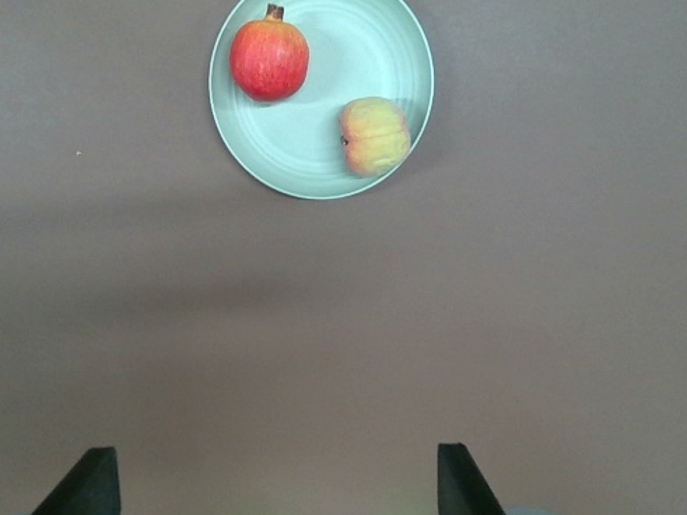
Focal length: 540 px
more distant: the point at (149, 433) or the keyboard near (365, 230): not in view
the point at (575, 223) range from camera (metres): 0.586
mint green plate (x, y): (346, 39)
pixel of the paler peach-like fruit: (375, 136)
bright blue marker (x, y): not found
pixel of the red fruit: (270, 58)
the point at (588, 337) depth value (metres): 0.616
